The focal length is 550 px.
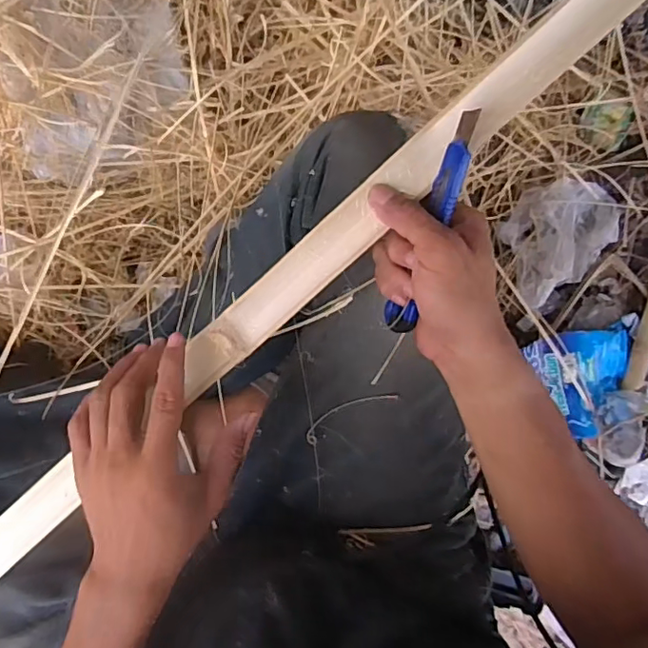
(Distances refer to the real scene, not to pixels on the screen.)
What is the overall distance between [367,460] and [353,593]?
104 mm

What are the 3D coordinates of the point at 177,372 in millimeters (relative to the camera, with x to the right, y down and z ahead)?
(-97, 31, 353)

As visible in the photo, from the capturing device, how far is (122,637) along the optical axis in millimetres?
349

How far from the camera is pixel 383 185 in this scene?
1.224 feet

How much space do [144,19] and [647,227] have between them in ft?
2.260

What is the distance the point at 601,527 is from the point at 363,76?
472mm

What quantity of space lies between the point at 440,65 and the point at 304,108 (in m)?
0.158

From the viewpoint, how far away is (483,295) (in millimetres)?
354

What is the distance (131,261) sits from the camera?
0.667 meters

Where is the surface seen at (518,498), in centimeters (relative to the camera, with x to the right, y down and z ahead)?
(13.2, 12.0, 39.2)

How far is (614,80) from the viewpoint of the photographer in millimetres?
740

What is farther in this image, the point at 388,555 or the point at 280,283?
the point at 388,555

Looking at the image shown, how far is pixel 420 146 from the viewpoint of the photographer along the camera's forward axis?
372mm

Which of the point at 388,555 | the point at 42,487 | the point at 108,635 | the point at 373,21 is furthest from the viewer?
the point at 373,21

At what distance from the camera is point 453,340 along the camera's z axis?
14.14 inches

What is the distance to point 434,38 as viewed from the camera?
60.5 centimetres

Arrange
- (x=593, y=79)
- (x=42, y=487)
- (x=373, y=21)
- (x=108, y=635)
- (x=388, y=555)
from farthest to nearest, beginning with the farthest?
(x=593, y=79), (x=373, y=21), (x=388, y=555), (x=42, y=487), (x=108, y=635)

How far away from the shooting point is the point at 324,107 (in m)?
0.584

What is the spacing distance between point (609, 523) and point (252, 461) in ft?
0.931

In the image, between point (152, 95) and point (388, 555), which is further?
point (152, 95)

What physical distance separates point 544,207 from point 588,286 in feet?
0.440

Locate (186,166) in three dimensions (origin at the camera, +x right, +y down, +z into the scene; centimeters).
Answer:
(-16.0, -18.2, 61.9)
